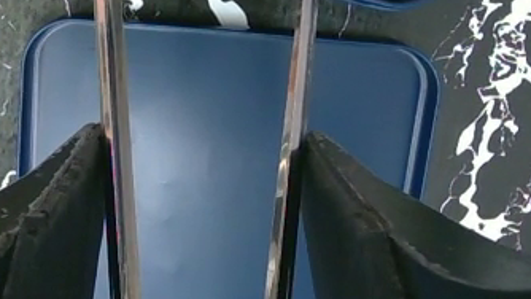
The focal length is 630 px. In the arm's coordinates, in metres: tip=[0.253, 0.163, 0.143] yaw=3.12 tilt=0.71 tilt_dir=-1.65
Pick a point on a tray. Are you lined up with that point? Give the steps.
Tray: at (207, 86)
Spot straight below the gripper: (192, 55)
Gap right in the image: about 0.007 m
Gap up in the image: about -0.014 m
Image right, in the arm's axes = (cos(yaw), sin(yaw)) = (cos(3.12), sin(3.12)) = (-1.000, 0.022)
Image up, in the arm's axes = (-sin(yaw), cos(yaw)) = (-0.022, -1.000)
Move = gap right * image right + gap up * image up = 0.007 * (-1.000, 0.022) + (-0.014) * (-0.022, -1.000) = (-0.007, 0.014) m
Target = tip + move = (0.253, 0.163) + (-0.007, 0.014) = (0.246, 0.177) m
Length of the move = sqrt((-0.007)^2 + 0.014^2) = 0.016 m
Lined up (within 0.02 m)? 0.016 < 0.02, so yes
